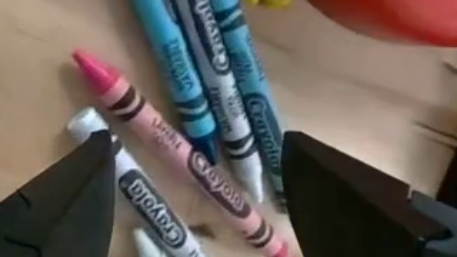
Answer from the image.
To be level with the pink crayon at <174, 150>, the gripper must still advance 0.019 m.
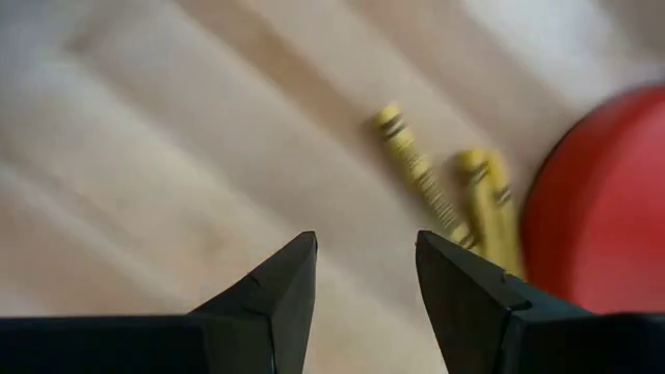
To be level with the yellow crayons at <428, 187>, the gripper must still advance 0.047 m.
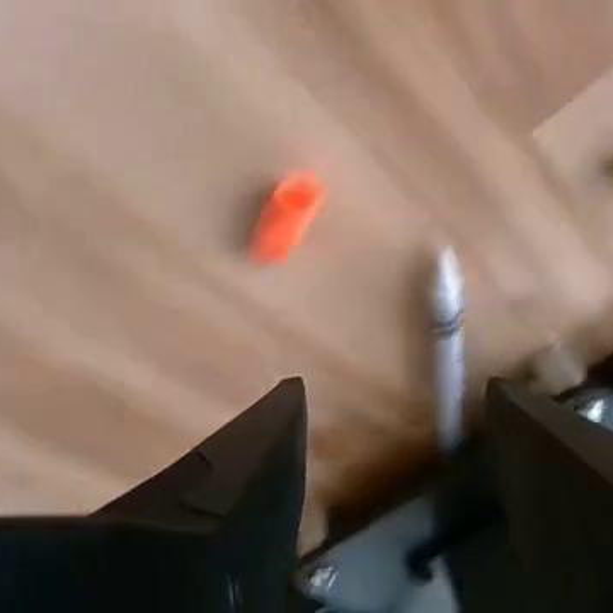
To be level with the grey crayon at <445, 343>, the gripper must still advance 0.058 m.
